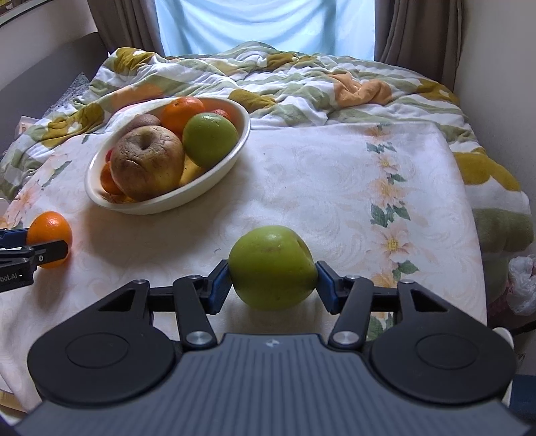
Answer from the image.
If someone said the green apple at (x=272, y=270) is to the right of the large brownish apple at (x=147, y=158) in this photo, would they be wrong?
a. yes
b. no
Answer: b. no
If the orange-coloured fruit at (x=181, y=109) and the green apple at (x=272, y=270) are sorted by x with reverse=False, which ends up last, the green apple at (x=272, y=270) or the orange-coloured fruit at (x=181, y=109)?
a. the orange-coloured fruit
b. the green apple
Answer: b. the green apple
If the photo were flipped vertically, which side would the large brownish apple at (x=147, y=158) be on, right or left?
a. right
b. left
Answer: b. left
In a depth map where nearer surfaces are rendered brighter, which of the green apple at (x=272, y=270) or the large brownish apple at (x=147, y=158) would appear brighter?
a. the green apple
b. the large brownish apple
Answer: a. the green apple
